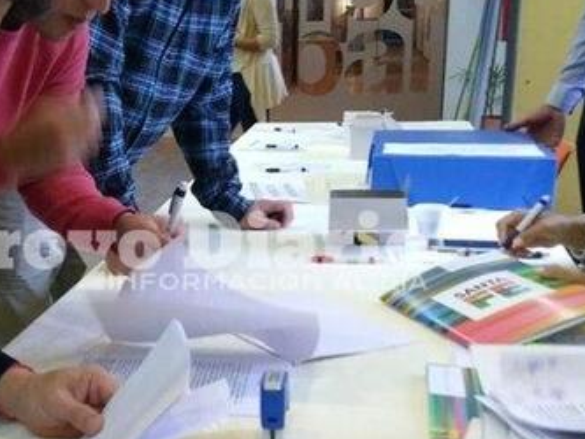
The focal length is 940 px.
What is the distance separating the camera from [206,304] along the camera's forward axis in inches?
45.4

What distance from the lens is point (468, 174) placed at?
6.79 feet

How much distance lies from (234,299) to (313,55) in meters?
5.34

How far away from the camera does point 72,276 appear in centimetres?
195

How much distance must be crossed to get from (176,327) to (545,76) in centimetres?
376

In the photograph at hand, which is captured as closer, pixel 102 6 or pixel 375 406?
pixel 375 406

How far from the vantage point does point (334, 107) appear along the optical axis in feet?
21.3

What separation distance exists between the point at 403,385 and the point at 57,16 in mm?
660

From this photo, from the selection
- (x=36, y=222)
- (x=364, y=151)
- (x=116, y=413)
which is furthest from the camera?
(x=364, y=151)

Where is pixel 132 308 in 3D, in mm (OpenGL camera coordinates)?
(-203, -113, -1180)

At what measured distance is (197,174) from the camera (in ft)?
6.59

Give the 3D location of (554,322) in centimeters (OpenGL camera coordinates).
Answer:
(32, -13, -121)

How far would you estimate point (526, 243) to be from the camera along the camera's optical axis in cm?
165

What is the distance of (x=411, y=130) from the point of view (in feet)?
8.35

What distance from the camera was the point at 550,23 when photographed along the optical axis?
14.0ft

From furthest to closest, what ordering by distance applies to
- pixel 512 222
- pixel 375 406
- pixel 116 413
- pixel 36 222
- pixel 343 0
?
pixel 343 0
pixel 36 222
pixel 512 222
pixel 375 406
pixel 116 413

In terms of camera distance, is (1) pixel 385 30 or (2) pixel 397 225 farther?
(1) pixel 385 30

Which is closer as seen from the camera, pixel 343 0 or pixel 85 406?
pixel 85 406

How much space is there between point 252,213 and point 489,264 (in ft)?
1.88

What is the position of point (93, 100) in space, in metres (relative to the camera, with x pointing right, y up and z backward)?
(-0.33, 0.20, -1.53)

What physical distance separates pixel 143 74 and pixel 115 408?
108 centimetres

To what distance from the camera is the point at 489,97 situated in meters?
4.87

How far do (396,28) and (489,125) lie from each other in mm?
2831
